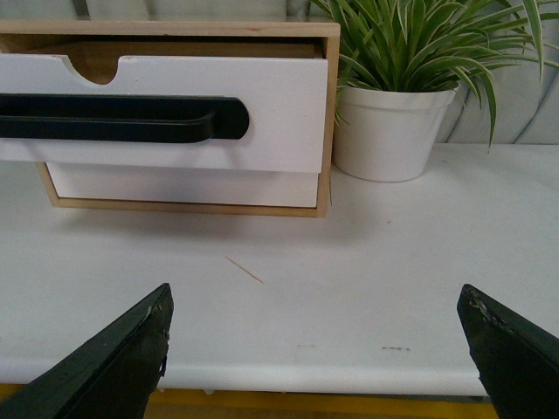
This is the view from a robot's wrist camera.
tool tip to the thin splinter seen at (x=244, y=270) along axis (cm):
20
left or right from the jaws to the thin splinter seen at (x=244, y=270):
left
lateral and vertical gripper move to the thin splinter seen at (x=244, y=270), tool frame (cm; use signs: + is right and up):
-4, -15
